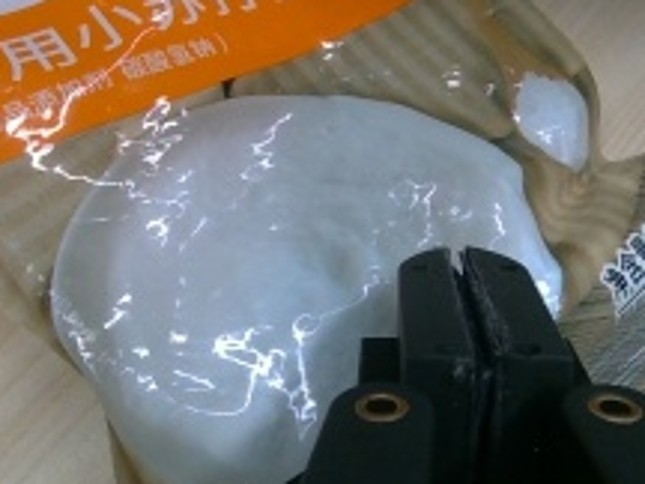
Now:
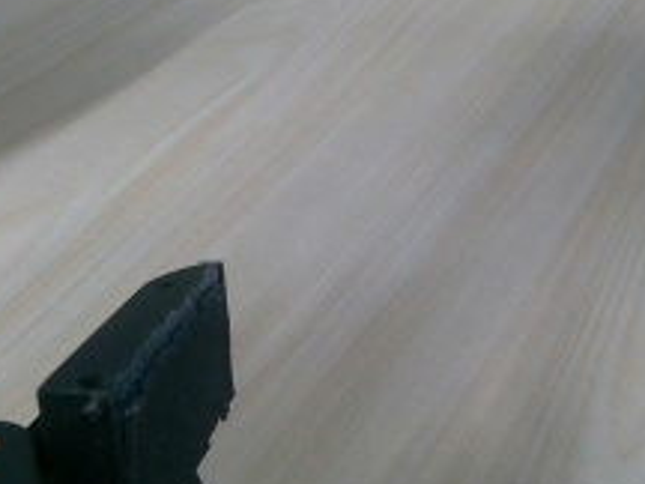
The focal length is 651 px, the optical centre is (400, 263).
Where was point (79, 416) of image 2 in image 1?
on the gripper
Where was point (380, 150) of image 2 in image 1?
hidden
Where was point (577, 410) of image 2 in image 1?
out of view
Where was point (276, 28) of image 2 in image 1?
out of view
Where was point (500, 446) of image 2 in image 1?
out of view
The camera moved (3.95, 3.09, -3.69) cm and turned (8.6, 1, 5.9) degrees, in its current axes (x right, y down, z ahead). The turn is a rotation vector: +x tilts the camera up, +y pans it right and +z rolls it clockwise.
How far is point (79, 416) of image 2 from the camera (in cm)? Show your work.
Same point in image 1: it moves with the camera, so can't triangulate
Depth by eye ≈ 6.4 cm
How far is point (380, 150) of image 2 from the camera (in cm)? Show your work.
Same point in image 1: hidden, so can't triangulate
Depth by eye ≈ 20.8 cm
